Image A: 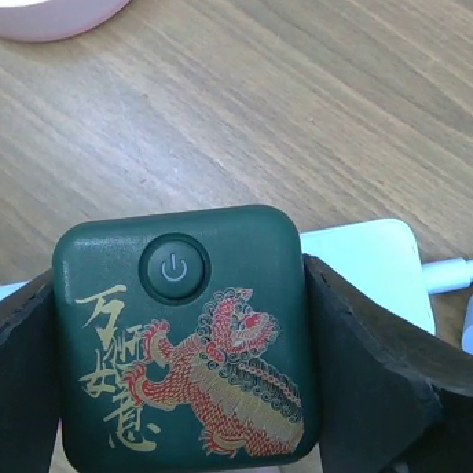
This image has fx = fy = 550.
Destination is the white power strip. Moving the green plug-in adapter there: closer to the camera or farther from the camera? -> Farther.
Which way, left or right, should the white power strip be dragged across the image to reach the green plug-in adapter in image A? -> Left.
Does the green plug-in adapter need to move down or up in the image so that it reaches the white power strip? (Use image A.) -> Up.
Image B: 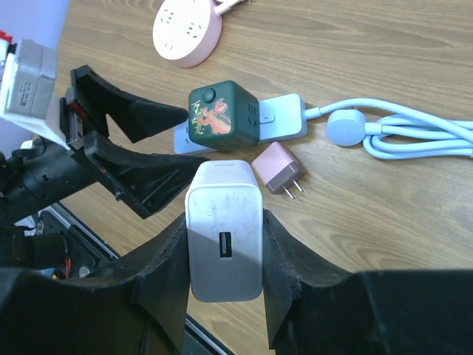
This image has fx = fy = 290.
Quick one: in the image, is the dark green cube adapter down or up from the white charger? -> Up.
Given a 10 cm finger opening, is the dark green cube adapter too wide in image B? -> No.
